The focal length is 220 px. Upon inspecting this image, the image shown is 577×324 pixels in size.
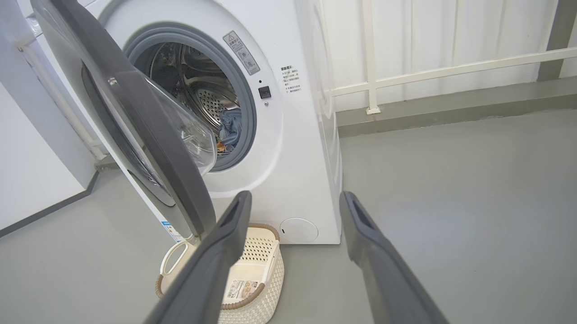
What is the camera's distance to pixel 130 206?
44.24 inches

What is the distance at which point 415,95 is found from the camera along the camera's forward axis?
45.46 inches

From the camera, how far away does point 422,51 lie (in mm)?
992

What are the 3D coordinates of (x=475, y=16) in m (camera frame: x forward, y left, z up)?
(0.880, -0.784, 0.607)

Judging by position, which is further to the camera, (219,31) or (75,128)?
(75,128)

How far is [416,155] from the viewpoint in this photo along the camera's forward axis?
88.5 centimetres

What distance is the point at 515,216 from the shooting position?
533mm

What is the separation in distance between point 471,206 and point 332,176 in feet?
1.37

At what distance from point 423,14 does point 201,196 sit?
1.16 meters

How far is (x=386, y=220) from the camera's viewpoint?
63.5cm

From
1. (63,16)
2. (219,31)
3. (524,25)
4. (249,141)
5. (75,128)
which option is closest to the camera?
(63,16)

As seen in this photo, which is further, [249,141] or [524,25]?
[524,25]

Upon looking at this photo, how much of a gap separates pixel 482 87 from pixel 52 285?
6.632 feet

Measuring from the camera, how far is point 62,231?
1.08 m

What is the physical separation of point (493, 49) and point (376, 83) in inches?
19.89

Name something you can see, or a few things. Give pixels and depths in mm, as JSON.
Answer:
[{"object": "steel drum", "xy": [198, 85], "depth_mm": 761}]

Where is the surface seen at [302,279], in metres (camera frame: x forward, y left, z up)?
(0.542, -0.038, -0.290)

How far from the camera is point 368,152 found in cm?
100.5
